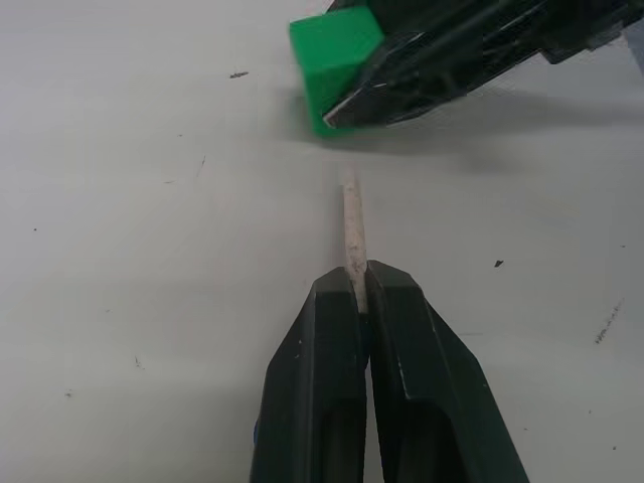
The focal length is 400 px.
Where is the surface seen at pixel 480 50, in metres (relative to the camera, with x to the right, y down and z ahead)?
(0.043, -0.051, 0.106)

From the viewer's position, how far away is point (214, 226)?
0.397 feet

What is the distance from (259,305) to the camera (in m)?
0.108

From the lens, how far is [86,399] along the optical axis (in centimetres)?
9.6

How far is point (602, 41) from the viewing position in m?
0.113

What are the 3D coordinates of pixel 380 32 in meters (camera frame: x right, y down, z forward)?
(0.018, -0.064, 0.121)

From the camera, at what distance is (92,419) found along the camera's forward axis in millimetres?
94

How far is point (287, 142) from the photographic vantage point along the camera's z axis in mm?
138

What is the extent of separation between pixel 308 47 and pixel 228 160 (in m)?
0.044

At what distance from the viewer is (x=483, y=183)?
0.424ft

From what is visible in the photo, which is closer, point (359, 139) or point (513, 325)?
point (513, 325)

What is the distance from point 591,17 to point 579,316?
0.082 meters

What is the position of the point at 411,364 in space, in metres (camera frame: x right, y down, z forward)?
(0.014, 0.020, 0.063)

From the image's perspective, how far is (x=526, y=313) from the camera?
0.352 feet

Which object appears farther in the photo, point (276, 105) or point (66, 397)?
point (276, 105)

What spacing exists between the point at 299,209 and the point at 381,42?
0.054 metres

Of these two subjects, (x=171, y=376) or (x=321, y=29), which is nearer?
(x=171, y=376)

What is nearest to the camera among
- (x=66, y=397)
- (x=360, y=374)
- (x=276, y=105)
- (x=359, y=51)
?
(x=360, y=374)

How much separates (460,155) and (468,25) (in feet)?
0.141

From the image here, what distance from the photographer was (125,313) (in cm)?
10.7

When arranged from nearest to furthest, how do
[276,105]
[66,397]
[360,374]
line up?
[360,374], [66,397], [276,105]

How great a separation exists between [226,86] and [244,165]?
0.137 ft

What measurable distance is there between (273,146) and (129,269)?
6.1 cm
